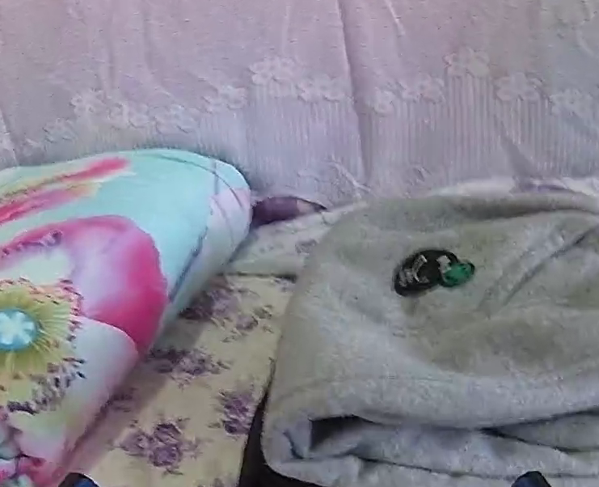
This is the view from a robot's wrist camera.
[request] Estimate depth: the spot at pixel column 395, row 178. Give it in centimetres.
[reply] Roughly 56.9 centimetres.
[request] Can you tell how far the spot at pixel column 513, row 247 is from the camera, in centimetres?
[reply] Looks like 24.8 centimetres.
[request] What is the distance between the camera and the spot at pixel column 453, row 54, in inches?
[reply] About 20.0 inches.
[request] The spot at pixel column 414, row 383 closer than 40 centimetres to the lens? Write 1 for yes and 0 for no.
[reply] 1
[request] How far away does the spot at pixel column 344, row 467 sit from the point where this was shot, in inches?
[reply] Looks like 7.5 inches.
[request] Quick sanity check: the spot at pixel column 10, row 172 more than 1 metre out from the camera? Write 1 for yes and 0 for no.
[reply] 0
